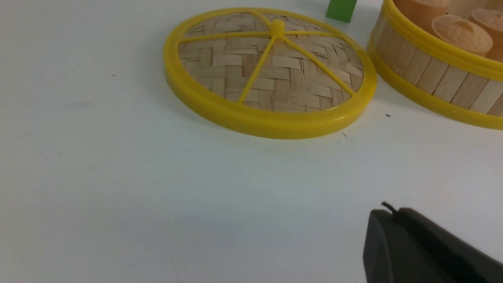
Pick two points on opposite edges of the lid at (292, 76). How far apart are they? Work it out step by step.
Real size ≈ 21.5 cm
Opposite edges: (165, 58), (374, 88)
Size in pixels = √((374 - 165)² + (88 - 58)²) = 211 px
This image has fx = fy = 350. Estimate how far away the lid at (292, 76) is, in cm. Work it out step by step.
Depth = focal length × real size / size in pixels = 350 × 21.5 / 211 = 35.7 cm
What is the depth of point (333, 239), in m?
0.255
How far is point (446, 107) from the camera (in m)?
0.387
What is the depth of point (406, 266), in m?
0.086
